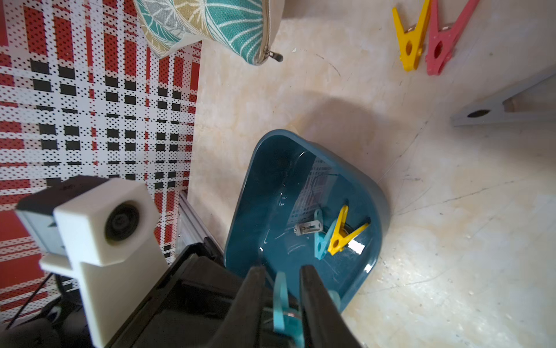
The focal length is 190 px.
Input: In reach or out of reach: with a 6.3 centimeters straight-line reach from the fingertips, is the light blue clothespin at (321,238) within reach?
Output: no
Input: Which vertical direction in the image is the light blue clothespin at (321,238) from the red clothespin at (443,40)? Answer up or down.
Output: down
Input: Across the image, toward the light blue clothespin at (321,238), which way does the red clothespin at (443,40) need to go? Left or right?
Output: left
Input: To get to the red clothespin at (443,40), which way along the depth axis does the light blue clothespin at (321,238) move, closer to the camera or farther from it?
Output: closer
